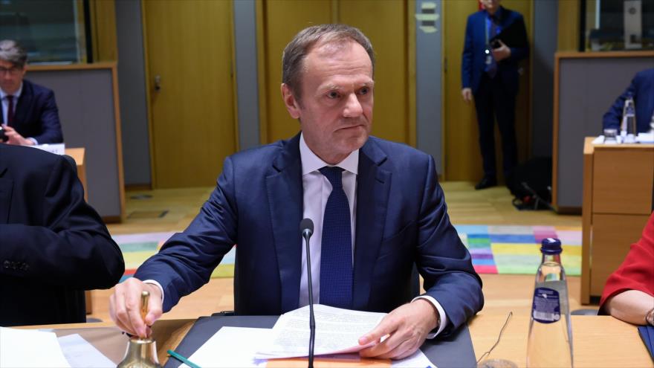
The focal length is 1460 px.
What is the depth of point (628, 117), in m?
5.638
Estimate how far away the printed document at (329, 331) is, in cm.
303.7
